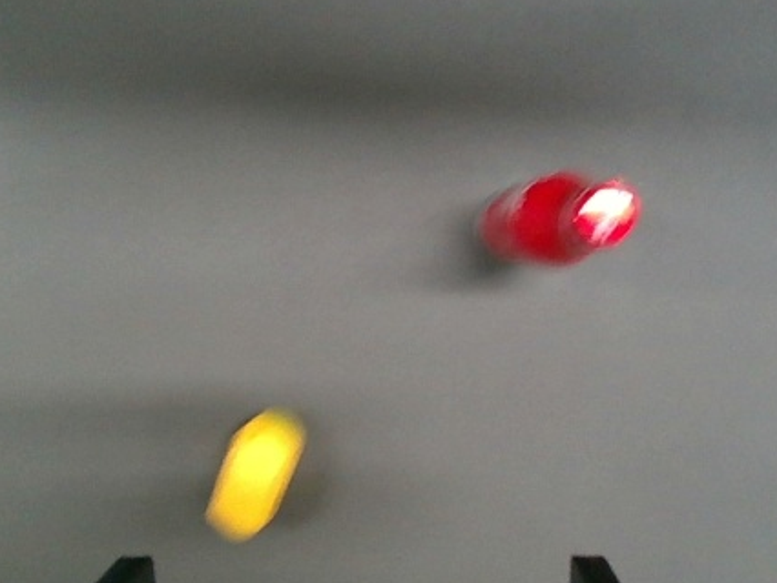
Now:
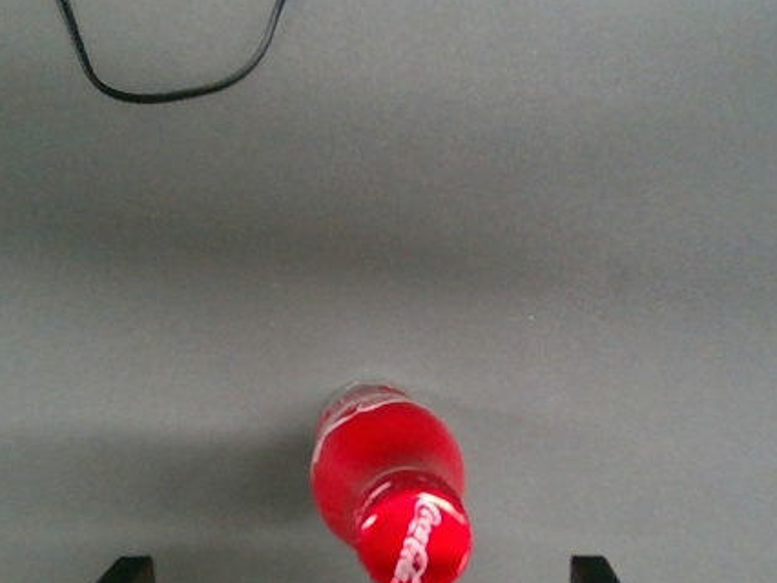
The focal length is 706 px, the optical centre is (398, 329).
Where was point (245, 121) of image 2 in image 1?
out of view
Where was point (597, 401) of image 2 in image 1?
[672, 197]
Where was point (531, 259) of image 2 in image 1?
[626, 95]
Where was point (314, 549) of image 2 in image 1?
[479, 302]
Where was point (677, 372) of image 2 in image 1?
[730, 175]
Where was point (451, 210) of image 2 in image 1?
[569, 60]
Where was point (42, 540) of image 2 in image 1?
[300, 299]
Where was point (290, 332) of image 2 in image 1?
[459, 153]
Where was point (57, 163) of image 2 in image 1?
[293, 37]
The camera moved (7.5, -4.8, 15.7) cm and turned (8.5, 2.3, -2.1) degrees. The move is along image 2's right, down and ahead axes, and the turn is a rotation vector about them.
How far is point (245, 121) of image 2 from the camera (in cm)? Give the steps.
Match in image 1: out of view, so can't triangulate
Estimated depth ≈ 33.2 cm
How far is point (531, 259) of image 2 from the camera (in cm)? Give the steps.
Match in image 1: (626, 95)
Lens distortion: small
Without the rotation = (626, 95) rotated by (-8.5, -2.3, 2.1) degrees = (594, 216)
Disparity in x = 594 - 531 = 63 px
Pixels from centre = 594 - 398 = 196 px
Depth = (focal length * move right - pixels from centre * move ahead) / disparity = (706 * 7.5 - 196 * 15.7) / 63 = (5295 - 3077.2) / 63 = 2217.8 / 63 = 35.2 cm
